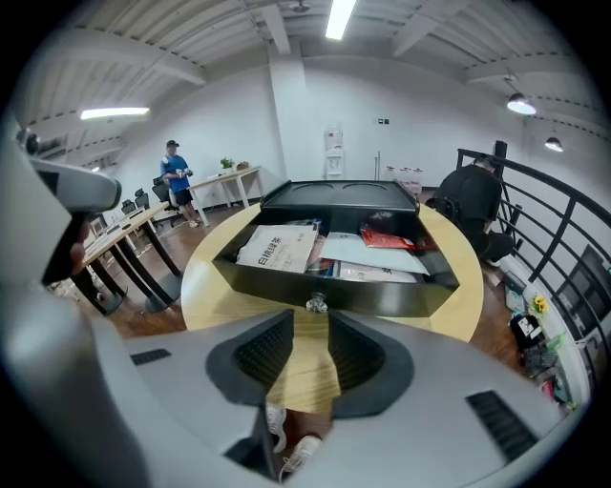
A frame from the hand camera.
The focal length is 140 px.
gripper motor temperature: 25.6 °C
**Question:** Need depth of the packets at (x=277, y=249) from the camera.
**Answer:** 0.18 m

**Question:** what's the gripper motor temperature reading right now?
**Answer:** the gripper motor is reading 25.6 °c.

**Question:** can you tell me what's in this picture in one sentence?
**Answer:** a gripper is in front of a black box with an open drawer full of packets on a round wooden table, in a white-walled room with a couple of people in the background.

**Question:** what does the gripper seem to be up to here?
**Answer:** it looks like it's opening or closing the drawer of a black box by its knob.

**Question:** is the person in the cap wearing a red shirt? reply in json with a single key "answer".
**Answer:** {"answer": "no"}

